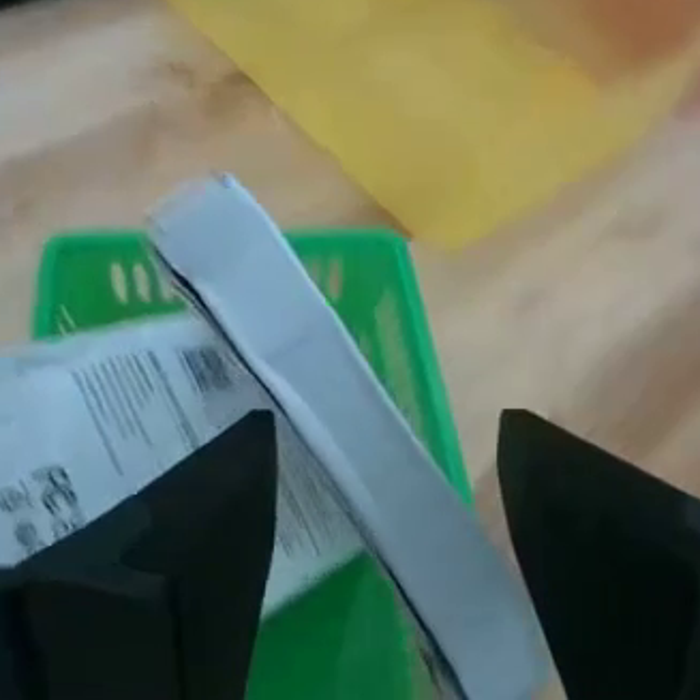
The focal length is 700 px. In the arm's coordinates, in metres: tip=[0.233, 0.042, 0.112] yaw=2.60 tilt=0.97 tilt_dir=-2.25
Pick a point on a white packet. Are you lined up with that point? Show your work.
White packet: at (326, 444)
Where the gripper would land if lowered straight down: (390, 449)
Gap right in the picture ≈ -0.010 m
Gap up in the picture ≈ 0.000 m
Picture right, in the arm's axes = (cos(yaw), sin(yaw)) = (cos(2.60), sin(2.60)) = (-0.857, 0.516)
Picture up, in the arm's axes = (-sin(yaw), cos(yaw)) = (-0.516, -0.857)
Move = gap right × picture right + gap up × picture up = -0.010 × (-0.857, 0.516) + 0.000 × (-0.516, -0.857) = (0.009, -0.005) m
New position = tip + move = (0.233, 0.042) + (0.009, -0.005) = (0.242, 0.037) m
Length of the move = √(0.009² + (-0.005)²) = 0.010 m
Lined up (within 0.02 m)? 0.010 < 0.02, so yes
